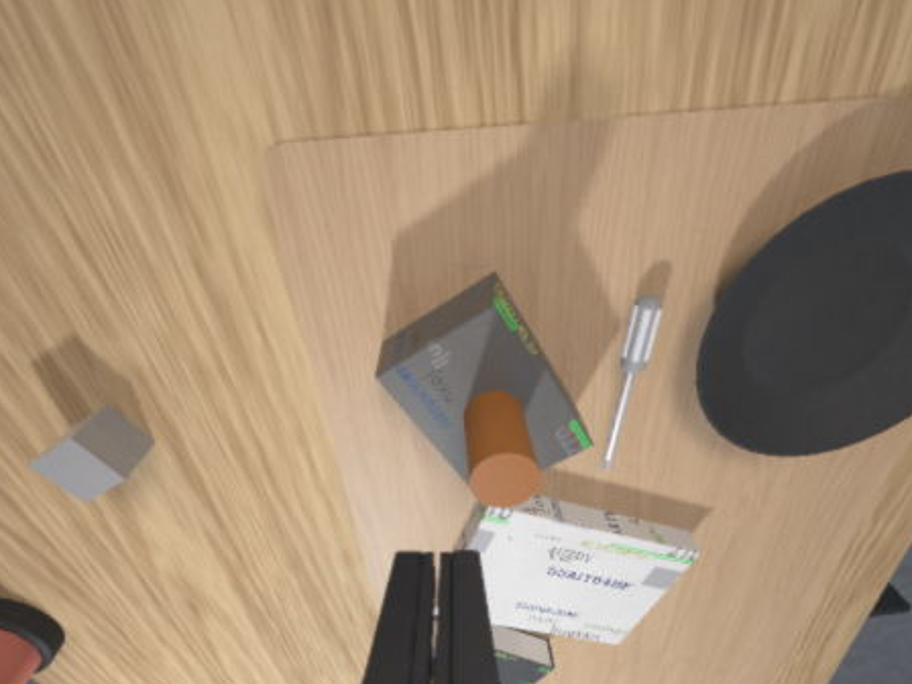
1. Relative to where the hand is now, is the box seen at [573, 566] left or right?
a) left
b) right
b
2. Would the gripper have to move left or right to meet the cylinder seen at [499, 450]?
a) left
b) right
b
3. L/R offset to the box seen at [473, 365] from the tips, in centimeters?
right: 1.1 centimeters
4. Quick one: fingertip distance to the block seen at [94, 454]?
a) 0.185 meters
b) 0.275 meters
b
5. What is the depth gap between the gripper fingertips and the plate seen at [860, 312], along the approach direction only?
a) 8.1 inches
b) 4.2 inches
a
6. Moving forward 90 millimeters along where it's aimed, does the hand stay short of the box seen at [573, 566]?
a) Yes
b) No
a
